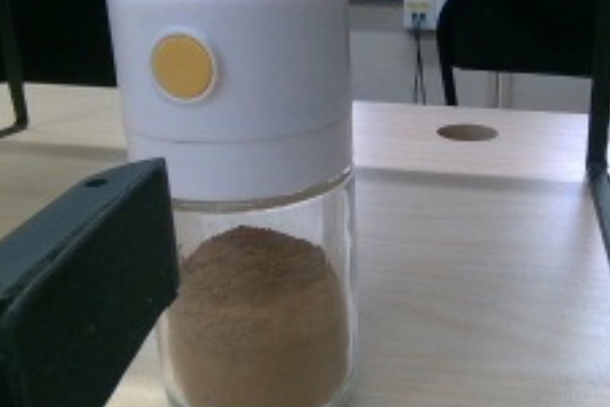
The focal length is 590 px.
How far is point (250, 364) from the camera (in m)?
0.15
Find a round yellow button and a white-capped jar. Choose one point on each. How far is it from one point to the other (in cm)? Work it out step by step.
Round yellow button: pixel (183, 63), depth ≈ 12.8 cm
White-capped jar: pixel (229, 47), depth ≈ 12.8 cm
Gap in the image plane ≈ 1.1 cm
Depth gap = 12.8 - 12.8 = 0.0 cm
Straight-line distance = √(gap in the image plane² + depth gap²) = √(1.1² + 0.0²) = 1.1 cm
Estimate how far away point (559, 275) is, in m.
0.27
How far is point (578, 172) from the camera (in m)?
0.40
